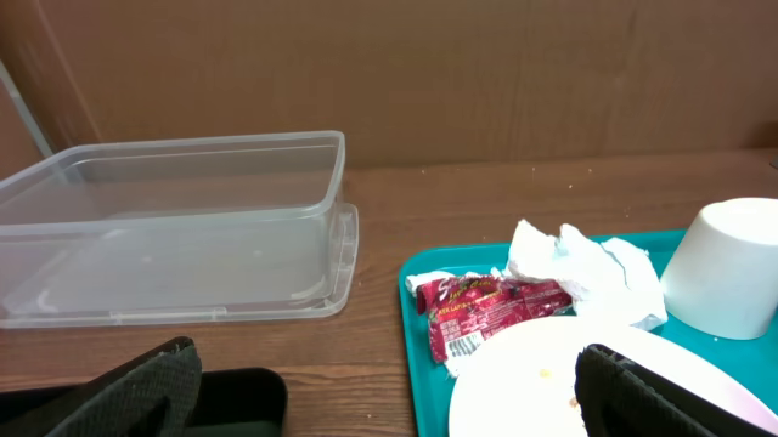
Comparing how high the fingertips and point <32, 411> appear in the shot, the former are higher.
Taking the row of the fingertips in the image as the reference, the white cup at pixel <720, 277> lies above it.
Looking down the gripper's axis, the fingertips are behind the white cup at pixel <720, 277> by 165 millimetres.
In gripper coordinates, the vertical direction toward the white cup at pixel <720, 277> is down.
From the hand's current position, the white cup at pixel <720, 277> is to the right.
